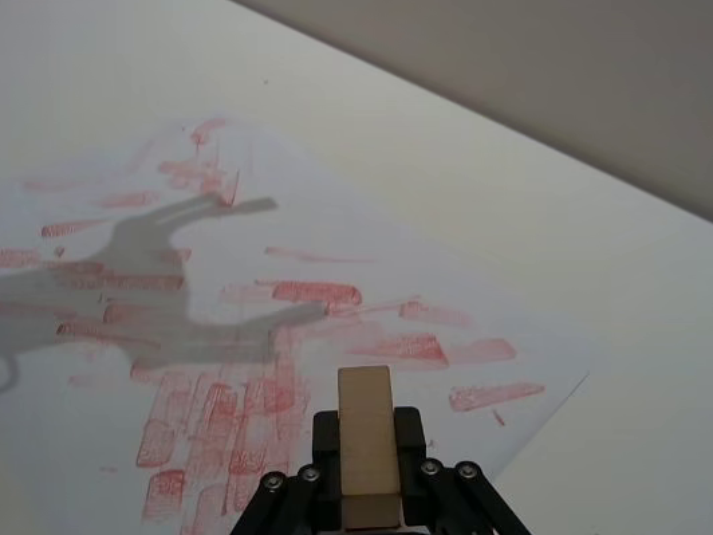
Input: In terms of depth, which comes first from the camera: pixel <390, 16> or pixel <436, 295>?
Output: Pixel <436, 295>.
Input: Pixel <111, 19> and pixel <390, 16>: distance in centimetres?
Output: About 24.1 cm.
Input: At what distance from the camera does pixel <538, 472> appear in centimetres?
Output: About 19.0 cm.
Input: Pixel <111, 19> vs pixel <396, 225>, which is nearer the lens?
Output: Pixel <396, 225>.
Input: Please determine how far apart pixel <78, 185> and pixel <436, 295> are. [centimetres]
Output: About 20.4 cm.
